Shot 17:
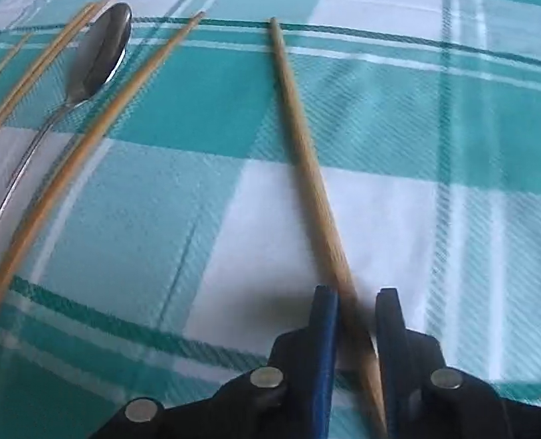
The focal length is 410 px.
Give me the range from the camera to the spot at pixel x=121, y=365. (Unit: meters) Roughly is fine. 0.13
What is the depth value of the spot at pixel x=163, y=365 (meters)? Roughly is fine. 0.13
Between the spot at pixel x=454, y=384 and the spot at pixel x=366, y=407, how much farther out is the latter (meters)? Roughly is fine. 0.04
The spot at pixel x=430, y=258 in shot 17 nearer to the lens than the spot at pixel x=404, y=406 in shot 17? Nope
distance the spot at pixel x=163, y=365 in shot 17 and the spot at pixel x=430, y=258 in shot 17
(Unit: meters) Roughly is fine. 0.10
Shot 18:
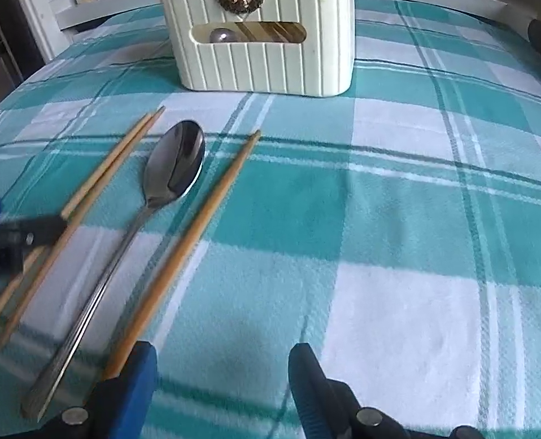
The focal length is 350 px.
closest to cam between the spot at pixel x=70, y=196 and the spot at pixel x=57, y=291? spot at pixel x=57, y=291
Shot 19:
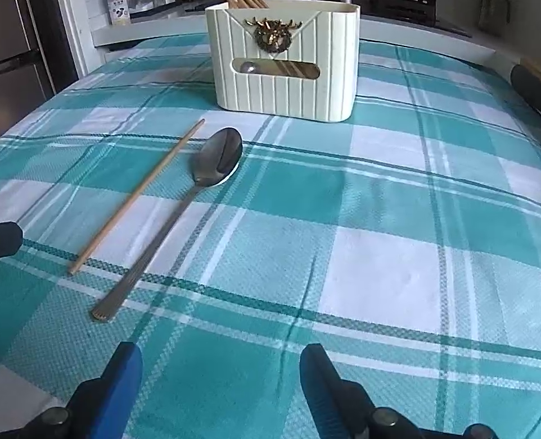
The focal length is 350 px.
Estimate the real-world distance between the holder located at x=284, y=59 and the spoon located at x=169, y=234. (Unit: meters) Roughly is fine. 0.22
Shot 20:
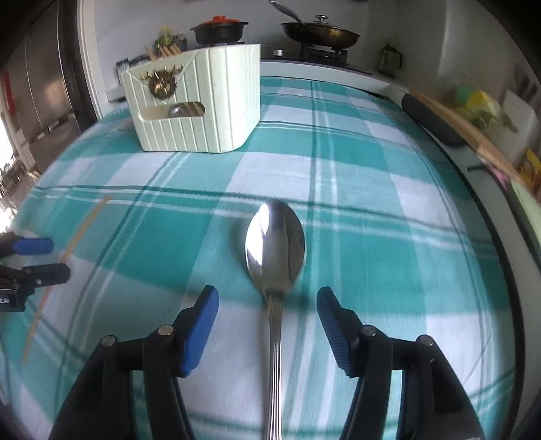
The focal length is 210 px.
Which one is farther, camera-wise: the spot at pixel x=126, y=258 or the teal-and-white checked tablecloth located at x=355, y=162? teal-and-white checked tablecloth located at x=355, y=162
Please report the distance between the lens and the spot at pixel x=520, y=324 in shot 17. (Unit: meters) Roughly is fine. 0.12
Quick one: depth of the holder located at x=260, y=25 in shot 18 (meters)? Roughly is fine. 0.25
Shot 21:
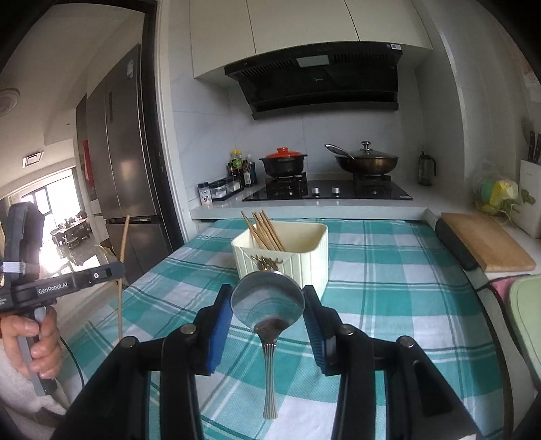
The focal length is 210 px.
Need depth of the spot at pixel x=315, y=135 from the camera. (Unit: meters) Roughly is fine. 1.15
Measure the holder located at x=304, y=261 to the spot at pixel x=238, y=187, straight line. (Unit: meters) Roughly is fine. 0.96
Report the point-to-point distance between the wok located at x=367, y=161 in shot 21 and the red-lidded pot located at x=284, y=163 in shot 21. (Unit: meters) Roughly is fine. 0.39
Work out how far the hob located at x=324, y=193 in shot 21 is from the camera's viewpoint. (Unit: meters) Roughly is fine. 0.88
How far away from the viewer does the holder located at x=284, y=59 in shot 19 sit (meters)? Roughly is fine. 0.33
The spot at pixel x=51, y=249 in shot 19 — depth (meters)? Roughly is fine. 0.23
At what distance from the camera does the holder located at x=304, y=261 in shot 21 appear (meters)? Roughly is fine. 0.32
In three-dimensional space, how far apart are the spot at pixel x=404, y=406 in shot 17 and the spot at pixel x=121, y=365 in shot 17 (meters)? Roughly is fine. 0.10
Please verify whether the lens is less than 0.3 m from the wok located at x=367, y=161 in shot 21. Nope
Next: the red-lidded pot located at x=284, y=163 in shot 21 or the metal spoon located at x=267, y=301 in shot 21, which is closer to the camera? metal spoon
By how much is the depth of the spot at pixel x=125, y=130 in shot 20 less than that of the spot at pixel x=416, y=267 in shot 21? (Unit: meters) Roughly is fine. 0.09
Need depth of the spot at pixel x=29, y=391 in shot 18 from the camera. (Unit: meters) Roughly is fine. 0.12
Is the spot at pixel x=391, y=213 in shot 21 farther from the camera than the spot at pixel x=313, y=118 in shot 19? Yep
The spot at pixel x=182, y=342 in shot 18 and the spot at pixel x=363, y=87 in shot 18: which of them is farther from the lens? spot at pixel x=363, y=87 in shot 18
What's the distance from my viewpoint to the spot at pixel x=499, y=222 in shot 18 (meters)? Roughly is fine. 0.18
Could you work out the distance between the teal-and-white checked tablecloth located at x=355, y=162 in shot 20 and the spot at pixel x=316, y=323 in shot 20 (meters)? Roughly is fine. 0.19
